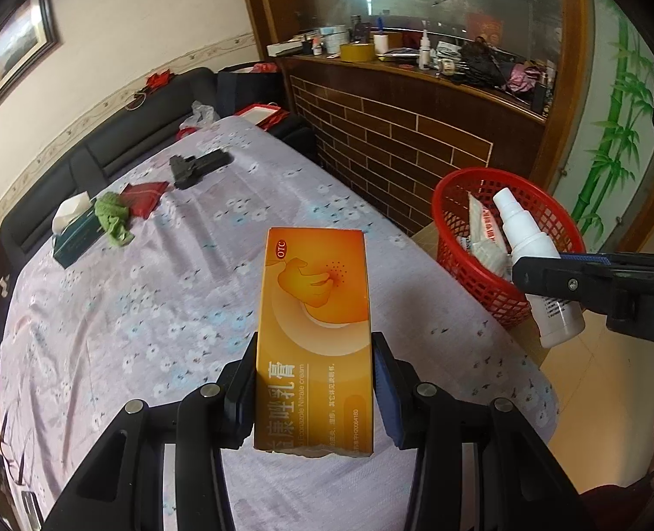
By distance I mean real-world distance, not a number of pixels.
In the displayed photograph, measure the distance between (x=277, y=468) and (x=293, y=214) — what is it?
0.920 ft

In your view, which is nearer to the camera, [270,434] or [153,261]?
[270,434]

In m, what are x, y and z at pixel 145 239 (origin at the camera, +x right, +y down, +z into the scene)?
(-0.286, -0.043, 0.347)

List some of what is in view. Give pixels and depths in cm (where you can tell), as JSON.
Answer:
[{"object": "tissue box", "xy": [72, 238]}, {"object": "orange cream box", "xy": [315, 328], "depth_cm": 10.0}, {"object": "red packet", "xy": [145, 196], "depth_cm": 39.6}, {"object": "brick-fronted counter", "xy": [406, 125], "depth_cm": 61.0}, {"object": "flowered tablecloth", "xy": [147, 328], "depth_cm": 25.3}, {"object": "dark sofa", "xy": [103, 142]}]

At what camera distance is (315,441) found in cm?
7.8

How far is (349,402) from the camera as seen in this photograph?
0.286 ft

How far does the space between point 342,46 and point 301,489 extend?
2.918ft

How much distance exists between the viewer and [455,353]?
7.88 inches

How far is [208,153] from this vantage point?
0.439m

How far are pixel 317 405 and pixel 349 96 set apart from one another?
84.4 centimetres

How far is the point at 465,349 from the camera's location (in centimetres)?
20.0

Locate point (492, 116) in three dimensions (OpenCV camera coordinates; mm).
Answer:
(342, -308, 406)

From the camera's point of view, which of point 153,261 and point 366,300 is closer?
point 366,300

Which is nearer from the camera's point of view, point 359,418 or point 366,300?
point 359,418

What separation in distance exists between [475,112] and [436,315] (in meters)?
0.477

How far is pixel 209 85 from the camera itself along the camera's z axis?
3.487ft

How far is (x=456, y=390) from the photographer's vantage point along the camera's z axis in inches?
7.13

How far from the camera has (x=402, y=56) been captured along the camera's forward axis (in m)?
0.497
